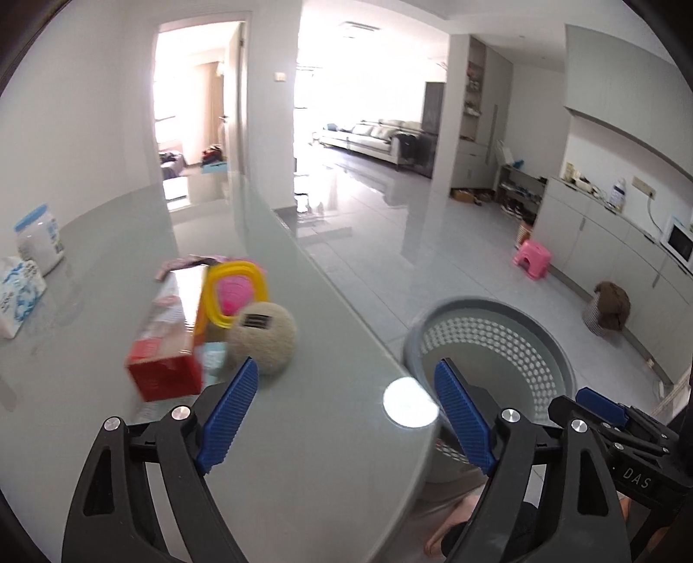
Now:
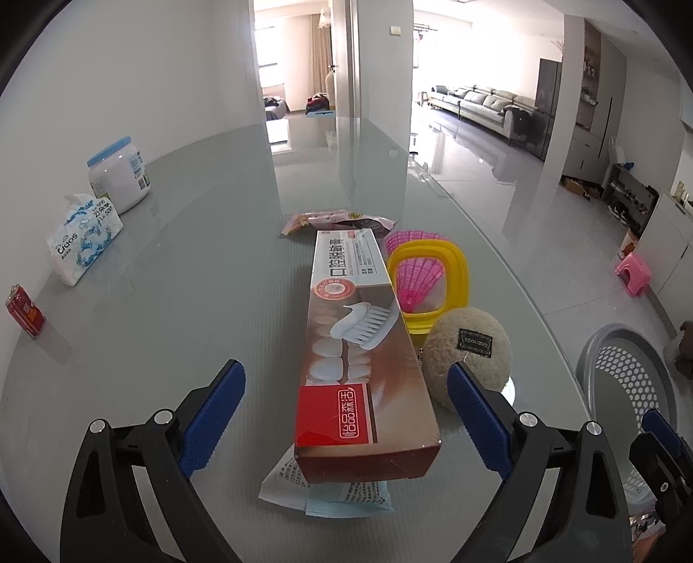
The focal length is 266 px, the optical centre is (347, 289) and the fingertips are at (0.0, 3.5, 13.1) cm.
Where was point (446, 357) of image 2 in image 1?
[234, 333]
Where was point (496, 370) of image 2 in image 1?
[272, 337]
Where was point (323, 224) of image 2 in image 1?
[178, 266]
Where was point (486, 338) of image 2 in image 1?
[264, 317]
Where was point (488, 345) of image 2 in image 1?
[264, 321]
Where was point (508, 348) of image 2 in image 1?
[290, 323]
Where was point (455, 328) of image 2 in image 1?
[243, 315]
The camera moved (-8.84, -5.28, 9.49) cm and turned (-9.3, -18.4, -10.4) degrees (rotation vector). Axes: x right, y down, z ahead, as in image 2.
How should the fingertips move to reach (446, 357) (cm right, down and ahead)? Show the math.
Match in image 1: (234, 333)
Lens distortion: too large to triangulate
Depth by eye ≈ 15.2 cm
Right of the camera ≈ 6.1 cm
Down from the camera ≈ 4.2 cm
Offset = (right, down, depth) - fingertips = (6.1, 4.2, 15.2) - (0.0, 3.5, 13.1) = (6.1, 0.7, 2.1) cm
Would the fingertips close on that exact spot? no
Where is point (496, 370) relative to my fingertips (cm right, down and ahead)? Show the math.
Match in image 1: (272, 337)
Lens distortion: too large to triangulate
Depth by eye ≈ 14.5 cm
Right of the camera ≈ 9.5 cm
Down from the camera ≈ 5.2 cm
Offset = (right, down, depth) - fingertips = (9.5, 5.2, 14.5) - (0.0, 3.5, 13.1) = (9.5, 1.7, 1.4) cm
Would the fingertips close on that exact spot? no
